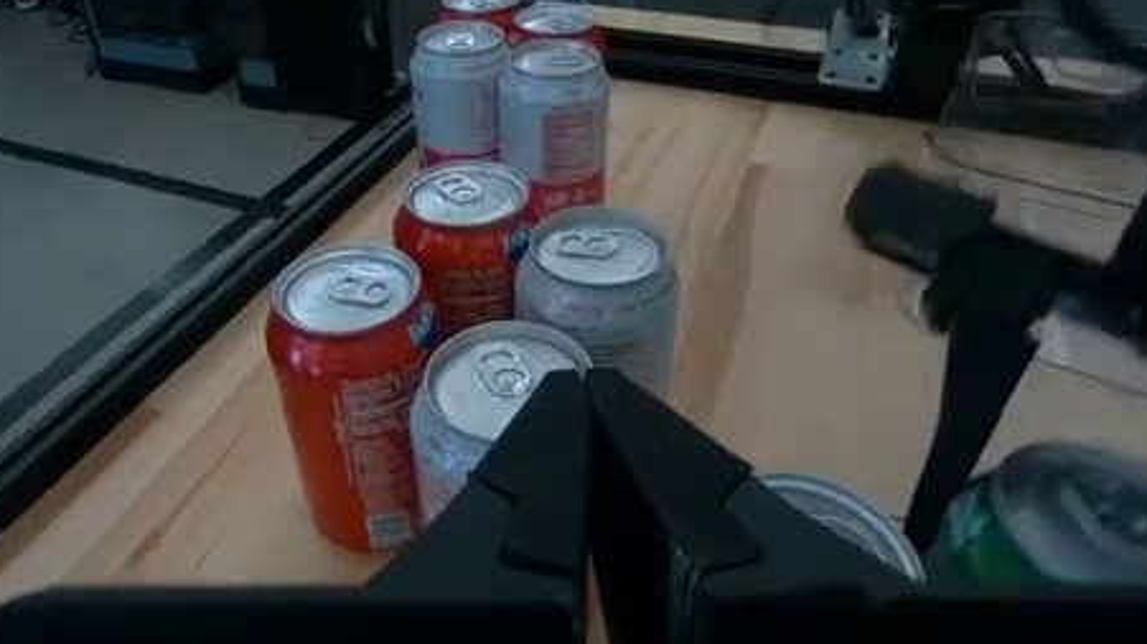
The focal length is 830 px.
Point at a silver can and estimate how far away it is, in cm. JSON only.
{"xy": [596, 281], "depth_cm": 30.6}
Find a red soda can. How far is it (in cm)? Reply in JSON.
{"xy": [471, 3], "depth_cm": 56.2}
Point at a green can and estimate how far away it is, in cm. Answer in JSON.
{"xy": [1077, 515], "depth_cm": 19.2}
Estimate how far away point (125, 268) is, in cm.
202.5
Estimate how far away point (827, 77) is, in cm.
69.6
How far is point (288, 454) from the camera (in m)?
0.399
